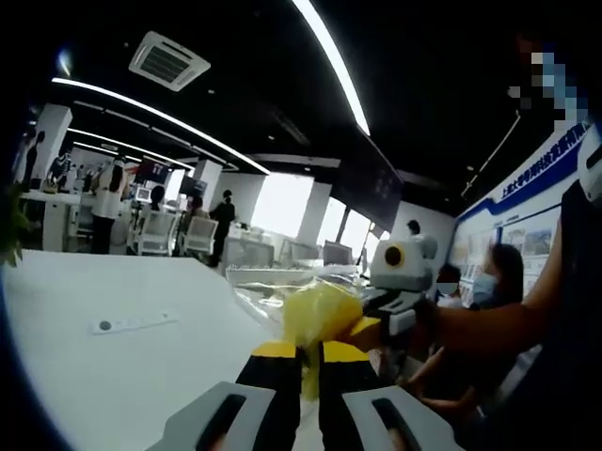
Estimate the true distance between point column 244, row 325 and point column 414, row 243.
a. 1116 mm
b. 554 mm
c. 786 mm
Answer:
b. 554 mm
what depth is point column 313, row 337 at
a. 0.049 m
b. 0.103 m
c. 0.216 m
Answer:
b. 0.103 m
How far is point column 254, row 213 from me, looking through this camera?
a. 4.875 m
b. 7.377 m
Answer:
a. 4.875 m
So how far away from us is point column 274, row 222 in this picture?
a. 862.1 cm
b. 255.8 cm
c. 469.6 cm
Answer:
c. 469.6 cm
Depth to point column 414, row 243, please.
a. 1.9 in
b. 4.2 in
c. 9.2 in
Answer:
c. 9.2 in
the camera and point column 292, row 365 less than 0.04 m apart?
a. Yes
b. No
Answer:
b. No
